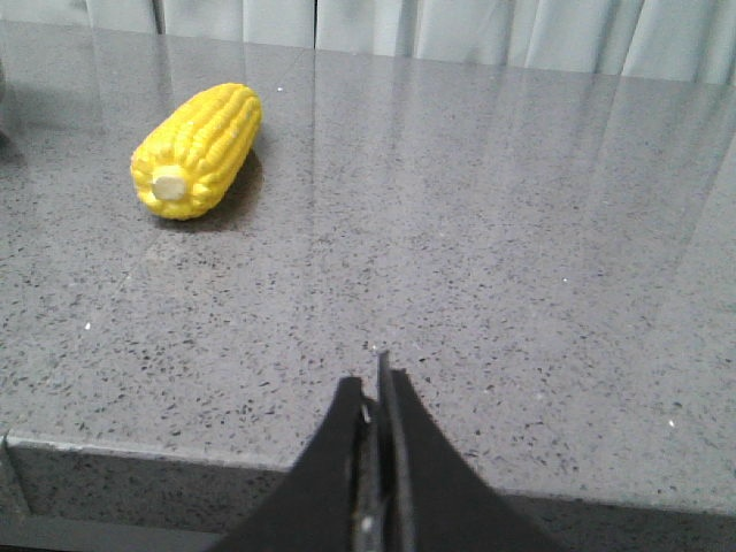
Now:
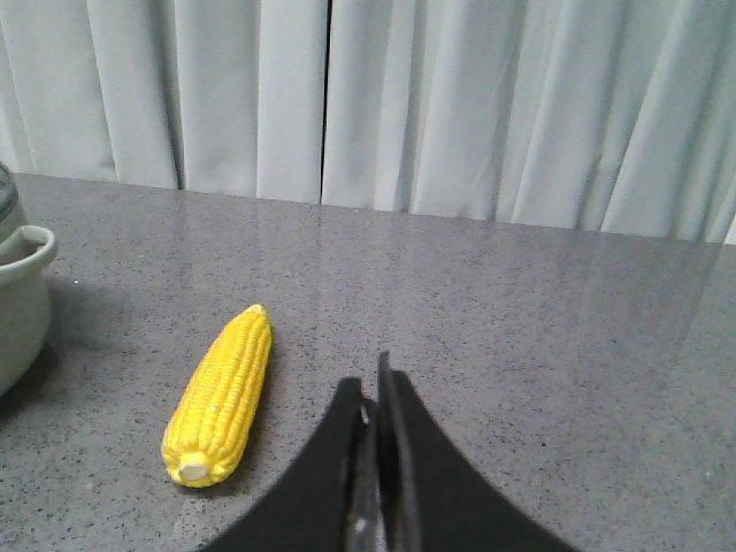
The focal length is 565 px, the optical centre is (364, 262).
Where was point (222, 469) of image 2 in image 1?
[204, 189]
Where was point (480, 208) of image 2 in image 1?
[489, 53]
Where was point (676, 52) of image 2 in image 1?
out of view
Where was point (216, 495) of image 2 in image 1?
[199, 230]
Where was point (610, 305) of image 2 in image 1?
[637, 121]
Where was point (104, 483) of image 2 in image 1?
[64, 218]
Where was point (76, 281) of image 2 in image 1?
[40, 85]
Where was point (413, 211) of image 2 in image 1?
[416, 55]
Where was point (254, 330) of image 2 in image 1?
[240, 92]
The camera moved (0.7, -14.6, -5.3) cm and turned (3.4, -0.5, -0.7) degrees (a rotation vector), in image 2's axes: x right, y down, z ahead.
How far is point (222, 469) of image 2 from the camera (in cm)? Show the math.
Same point in image 1: (204, 189)
Lens distortion: small
Without the rotation = (204, 189) rotated by (-3.4, 0.5, 0.7) degrees = (211, 221)
Shift in y = 221 - 469 = -248 px
Pixels from centre = 221 - 262 = -41 px
Depth = (focal length × move down - pixels from centre × move ahead) / shift = (565 × (-14.6) - (-41) × (-5.3)) / (-248) = (-8249 - 217.3) / (-248) = -8466.3 / (-248) = 34.1 cm
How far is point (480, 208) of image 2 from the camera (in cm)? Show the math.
Same point in image 1: (489, 53)
Lens distortion: small
Without the rotation = (489, 53) rotated by (-3.4, 0.5, 0.7) degrees = (494, 92)
Shift in y = 92 - 208 = -116 px
Pixels from centre = 92 - 262 = -170 px
Depth = (focal length × move down - pixels from centre × move ahead) / shift = (565 × (-14.6) - (-170) × (-5.3)) / (-116) = (-8249 - 901) / (-116) = -9150 / (-116) = 78.9 cm
